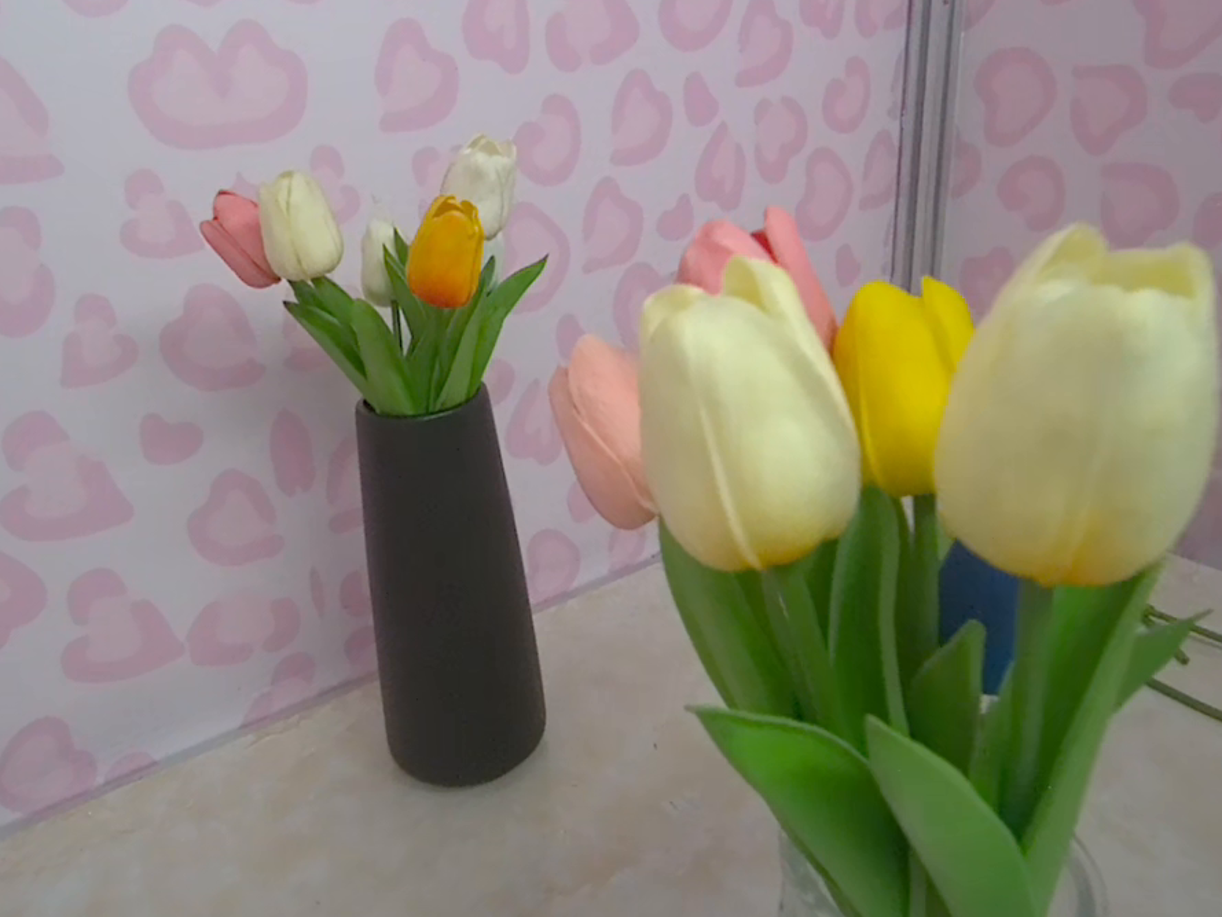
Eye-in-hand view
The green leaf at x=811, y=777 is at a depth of 16.0 cm.
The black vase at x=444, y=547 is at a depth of 48.4 cm.
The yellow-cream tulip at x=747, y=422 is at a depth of 13.6 cm.
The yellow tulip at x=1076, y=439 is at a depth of 11.6 cm.
